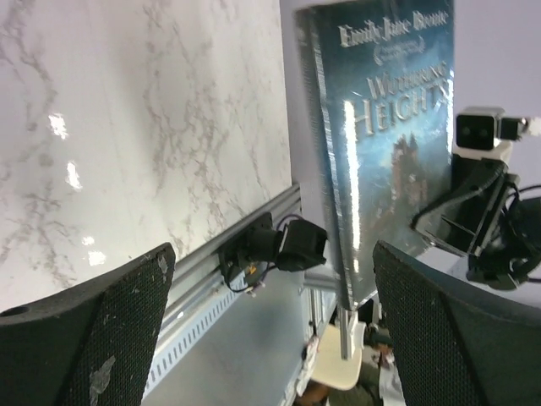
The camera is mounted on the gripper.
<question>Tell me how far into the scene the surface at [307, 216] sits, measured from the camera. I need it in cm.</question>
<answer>93.3 centimeters.</answer>
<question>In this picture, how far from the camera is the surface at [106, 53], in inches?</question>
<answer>13.7 inches.</answer>
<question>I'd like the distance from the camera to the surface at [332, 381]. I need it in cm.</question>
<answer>193.8 centimeters.</answer>
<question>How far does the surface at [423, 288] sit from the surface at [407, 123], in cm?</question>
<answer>18.2 centimeters.</answer>
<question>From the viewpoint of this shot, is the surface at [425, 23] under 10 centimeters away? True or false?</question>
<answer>False.</answer>
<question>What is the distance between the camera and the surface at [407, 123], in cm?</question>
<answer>24.7 centimeters.</answer>
